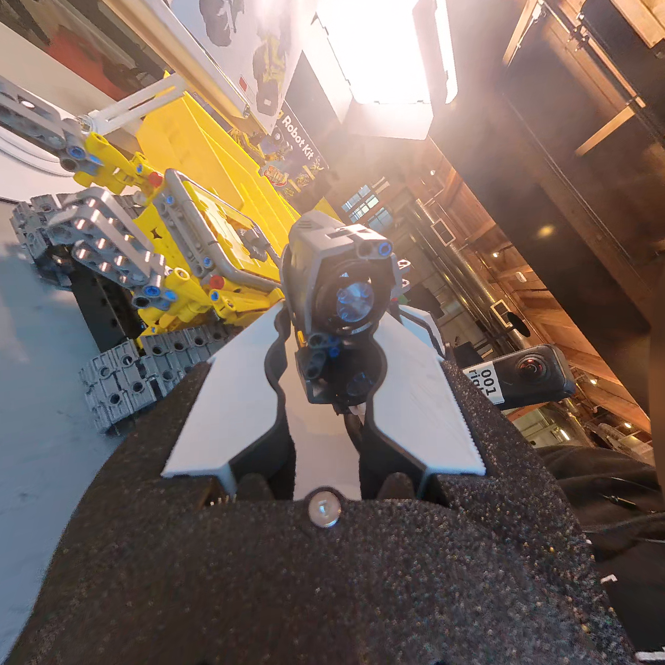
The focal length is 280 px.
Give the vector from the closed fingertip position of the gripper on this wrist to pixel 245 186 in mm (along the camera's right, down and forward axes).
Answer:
(-183, -291, 432)

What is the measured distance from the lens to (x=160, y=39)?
0.198 metres

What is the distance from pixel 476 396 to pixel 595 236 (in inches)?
172.61

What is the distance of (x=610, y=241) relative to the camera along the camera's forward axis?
3.105m

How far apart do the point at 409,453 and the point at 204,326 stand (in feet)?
0.518

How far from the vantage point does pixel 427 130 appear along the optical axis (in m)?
0.561

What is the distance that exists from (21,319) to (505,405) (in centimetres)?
34.8

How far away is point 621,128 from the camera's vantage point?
2.584m

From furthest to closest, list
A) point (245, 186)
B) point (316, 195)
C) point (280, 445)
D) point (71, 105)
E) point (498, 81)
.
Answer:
1. point (498, 81)
2. point (316, 195)
3. point (245, 186)
4. point (71, 105)
5. point (280, 445)

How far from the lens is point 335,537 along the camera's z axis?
49 mm

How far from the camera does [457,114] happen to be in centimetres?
342.9

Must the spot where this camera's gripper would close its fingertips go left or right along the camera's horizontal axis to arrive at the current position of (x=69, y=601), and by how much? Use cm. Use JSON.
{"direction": "left", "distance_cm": 4.2}

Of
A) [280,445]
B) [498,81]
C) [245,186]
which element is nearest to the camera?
[280,445]

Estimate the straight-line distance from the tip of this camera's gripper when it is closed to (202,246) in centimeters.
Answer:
8.3

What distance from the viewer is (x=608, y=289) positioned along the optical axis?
326.6 cm

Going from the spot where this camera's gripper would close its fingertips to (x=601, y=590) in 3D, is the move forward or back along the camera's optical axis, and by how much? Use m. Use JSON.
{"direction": "forward", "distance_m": 0.043}

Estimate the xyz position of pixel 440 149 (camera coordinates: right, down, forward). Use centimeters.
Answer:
(140.5, -238.0, 362.1)

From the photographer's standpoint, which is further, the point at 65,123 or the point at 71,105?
the point at 71,105

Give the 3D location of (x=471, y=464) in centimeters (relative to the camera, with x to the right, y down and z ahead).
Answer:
(3.2, 3.0, 6.4)

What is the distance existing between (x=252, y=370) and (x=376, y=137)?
0.731 metres

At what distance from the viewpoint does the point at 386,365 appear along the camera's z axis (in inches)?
3.66

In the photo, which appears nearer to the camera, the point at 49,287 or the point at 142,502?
the point at 142,502

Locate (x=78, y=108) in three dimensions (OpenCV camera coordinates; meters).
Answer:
(-0.315, -0.278, 0.346)

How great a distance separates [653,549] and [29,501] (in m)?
0.397

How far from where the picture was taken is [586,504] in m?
0.274

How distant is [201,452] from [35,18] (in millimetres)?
2856

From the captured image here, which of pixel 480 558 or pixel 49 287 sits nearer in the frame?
pixel 480 558
